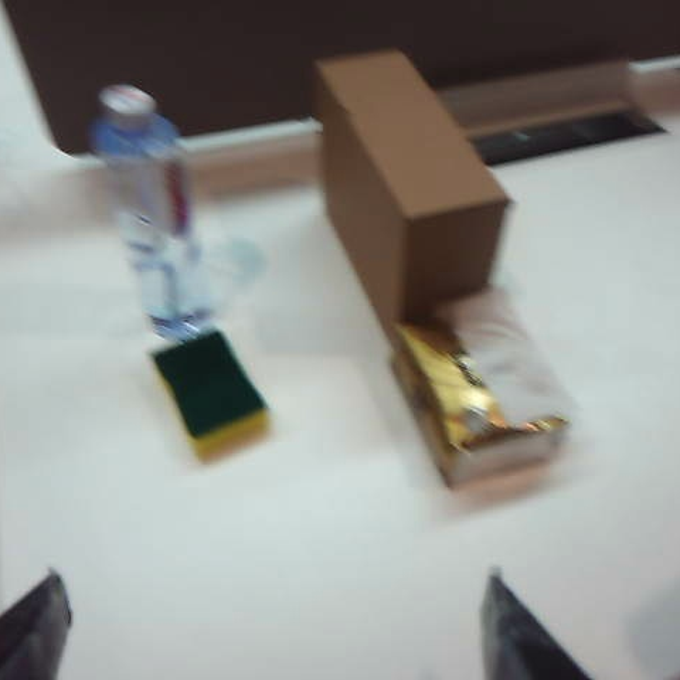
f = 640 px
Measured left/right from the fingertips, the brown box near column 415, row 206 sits 2.7 inches right.
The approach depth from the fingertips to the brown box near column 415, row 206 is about 16.8 inches.
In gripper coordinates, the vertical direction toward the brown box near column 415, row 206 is down.
